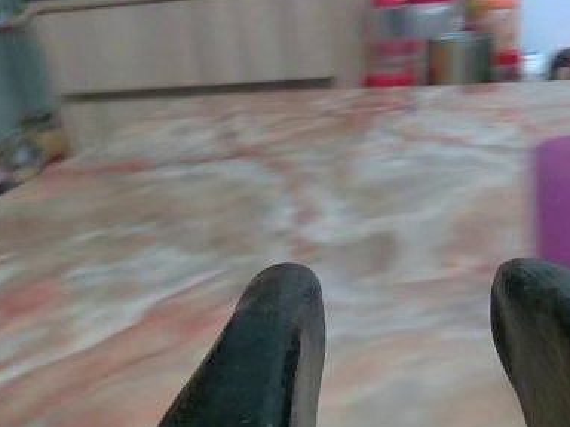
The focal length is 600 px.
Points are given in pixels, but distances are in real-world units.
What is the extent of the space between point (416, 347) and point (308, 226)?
16.5cm

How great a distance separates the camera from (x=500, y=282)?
0.098m

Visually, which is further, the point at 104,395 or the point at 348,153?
the point at 348,153

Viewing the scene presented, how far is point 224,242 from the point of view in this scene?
412 mm

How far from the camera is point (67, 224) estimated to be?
486mm

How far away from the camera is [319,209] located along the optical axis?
449mm

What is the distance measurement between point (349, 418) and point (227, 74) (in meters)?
0.865

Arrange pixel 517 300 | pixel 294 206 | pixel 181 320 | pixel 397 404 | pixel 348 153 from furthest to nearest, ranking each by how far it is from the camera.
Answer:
pixel 348 153
pixel 294 206
pixel 181 320
pixel 397 404
pixel 517 300

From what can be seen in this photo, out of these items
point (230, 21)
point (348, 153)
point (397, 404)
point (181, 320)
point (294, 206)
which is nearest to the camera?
point (397, 404)

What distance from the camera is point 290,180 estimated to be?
20.53 inches

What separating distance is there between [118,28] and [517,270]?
41.60 inches

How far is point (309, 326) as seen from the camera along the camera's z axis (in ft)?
0.277

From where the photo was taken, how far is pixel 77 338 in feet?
1.056

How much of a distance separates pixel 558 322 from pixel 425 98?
0.711 metres

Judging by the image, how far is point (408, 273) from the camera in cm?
33.8

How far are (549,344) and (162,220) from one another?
41.6cm

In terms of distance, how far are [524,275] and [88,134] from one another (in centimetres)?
114.9

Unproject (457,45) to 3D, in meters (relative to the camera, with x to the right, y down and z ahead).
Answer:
(0.332, -0.323, 1.135)

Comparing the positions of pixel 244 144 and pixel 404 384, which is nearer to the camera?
pixel 404 384

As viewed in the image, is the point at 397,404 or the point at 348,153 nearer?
the point at 397,404

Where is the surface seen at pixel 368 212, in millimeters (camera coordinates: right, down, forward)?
(61, 0, 431)

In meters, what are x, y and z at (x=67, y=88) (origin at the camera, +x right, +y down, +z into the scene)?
(-0.385, -0.223, 1.123)

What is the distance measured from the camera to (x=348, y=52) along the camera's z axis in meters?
1.055
